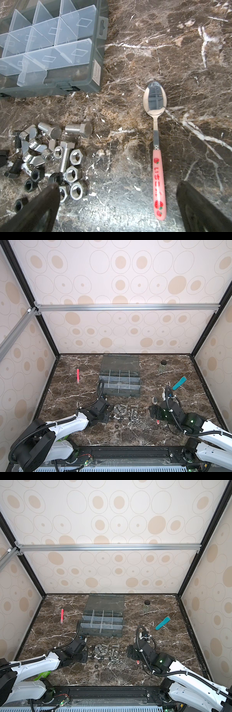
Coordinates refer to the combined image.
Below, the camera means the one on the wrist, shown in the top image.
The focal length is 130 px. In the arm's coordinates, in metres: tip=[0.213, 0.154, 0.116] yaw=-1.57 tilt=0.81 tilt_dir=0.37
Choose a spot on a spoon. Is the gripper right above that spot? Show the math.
Spoon: at (157, 160)
Spot straight below the gripper: (143, 171)
Gap right in the image ≈ 0.021 m
Gap up in the image ≈ 0.015 m
Image right, in the arm's axes = (cos(yaw), sin(yaw)) = (cos(-1.57), sin(-1.57)) = (0.001, -1.000)
Image up, in the arm's axes = (-sin(yaw), cos(yaw)) = (1.000, 0.001)
Move = gap right × image right + gap up × image up = 0.021 × (0.001, -1.000) + 0.015 × (1.000, 0.001) = (0.015, -0.021) m
New position = tip + move = (0.213, 0.154) + (0.015, -0.021) = (0.228, 0.133) m
Length of the move = √(0.015² + (-0.021)²) = 0.026 m
Lined up (within 0.02 m)? 0.026 ≥ 0.02, so no
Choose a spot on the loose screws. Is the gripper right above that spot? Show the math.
Loose screws: at (78, 128)
Spot straight below the gripper: (143, 171)
Gap right in the image ≈ -0.106 m
Gap up in the image ≈ 0.062 m
Image right, in the arm's axes = (cos(yaw), sin(yaw)) = (cos(-1.57), sin(-1.57)) = (0.001, -1.000)
Image up, in the arm's axes = (-sin(yaw), cos(yaw)) = (1.000, 0.001)
Move = gap right × image right + gap up × image up = -0.106 × (0.001, -1.000) + 0.062 × (1.000, 0.001) = (0.062, 0.106) m
New position = tip + move = (0.213, 0.154) + (0.062, 0.106) = (0.275, 0.260) m
Length of the move = √(0.062² + 0.106²) = 0.123 m
Lined up (within 0.02 m)? 0.123 ≥ 0.02, so no
